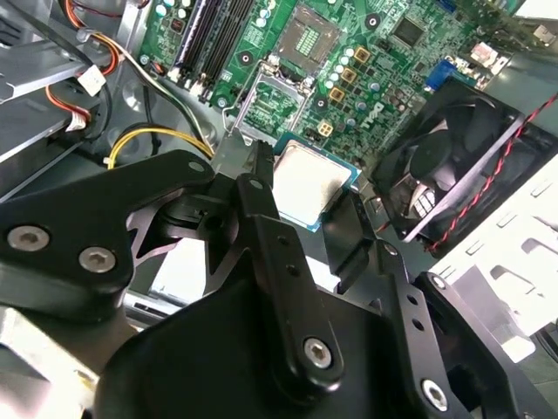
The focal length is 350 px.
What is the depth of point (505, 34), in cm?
23.6
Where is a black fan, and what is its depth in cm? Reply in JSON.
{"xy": [453, 167], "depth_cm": 20.6}
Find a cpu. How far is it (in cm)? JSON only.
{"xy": [307, 182], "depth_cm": 15.2}
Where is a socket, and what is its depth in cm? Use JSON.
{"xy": [309, 37], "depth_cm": 27.7}
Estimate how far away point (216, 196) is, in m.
0.109
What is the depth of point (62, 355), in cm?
6.0
